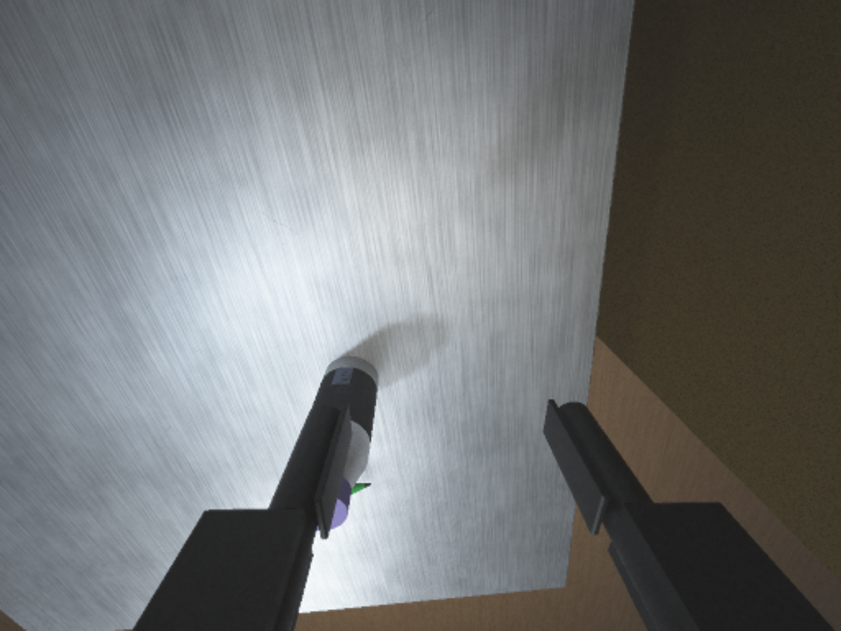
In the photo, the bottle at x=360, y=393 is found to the left of the gripper.
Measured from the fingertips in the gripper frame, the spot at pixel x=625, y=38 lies 10.4 cm right, 13.9 cm up and 14.0 cm forward.
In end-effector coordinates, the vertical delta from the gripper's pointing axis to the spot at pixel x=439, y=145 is 8.7 cm up.
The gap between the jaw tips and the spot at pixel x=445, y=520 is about 30.5 cm.
